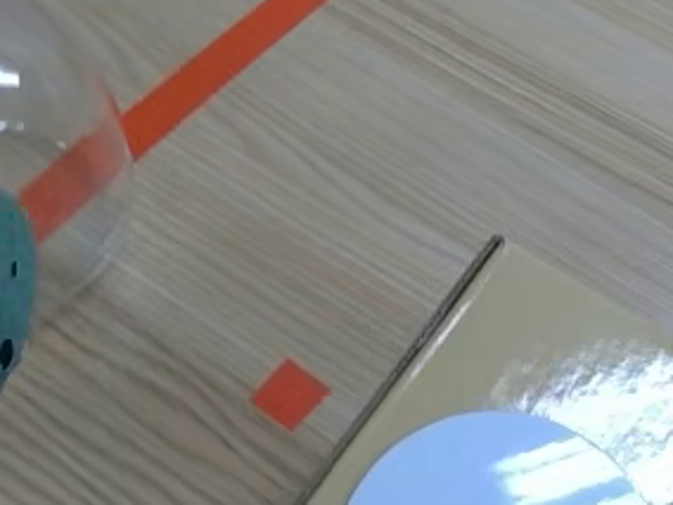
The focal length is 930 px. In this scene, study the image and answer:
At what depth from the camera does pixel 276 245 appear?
352 millimetres

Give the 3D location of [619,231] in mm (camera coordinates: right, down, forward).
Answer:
(113, -8, 359)

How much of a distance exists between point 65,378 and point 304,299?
0.08 m

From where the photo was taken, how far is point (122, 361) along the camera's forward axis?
32.7 centimetres

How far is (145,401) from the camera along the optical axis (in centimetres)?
31.9

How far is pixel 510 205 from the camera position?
36.4cm

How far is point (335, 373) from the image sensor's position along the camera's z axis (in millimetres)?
325

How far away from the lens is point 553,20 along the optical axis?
0.42m

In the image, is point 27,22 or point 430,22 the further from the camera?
point 430,22

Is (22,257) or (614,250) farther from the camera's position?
(614,250)

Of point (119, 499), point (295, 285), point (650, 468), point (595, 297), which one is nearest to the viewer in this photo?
point (650, 468)

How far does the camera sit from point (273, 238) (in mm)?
353

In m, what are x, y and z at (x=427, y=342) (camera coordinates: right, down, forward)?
(0.022, 0.021, 0.217)

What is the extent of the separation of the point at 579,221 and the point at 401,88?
9.6cm

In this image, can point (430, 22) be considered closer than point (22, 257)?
No

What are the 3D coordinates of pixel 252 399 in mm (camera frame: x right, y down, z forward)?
(-27, 48, 320)

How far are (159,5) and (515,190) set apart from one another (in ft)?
0.58

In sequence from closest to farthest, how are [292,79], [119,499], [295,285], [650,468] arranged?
[650,468] < [119,499] < [295,285] < [292,79]

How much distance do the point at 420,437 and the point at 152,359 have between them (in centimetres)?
14.7

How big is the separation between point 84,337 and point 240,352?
2.04 inches

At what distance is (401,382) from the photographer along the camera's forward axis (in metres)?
0.21

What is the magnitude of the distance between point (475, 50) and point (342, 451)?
0.25 metres

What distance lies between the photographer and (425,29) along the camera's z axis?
416 mm
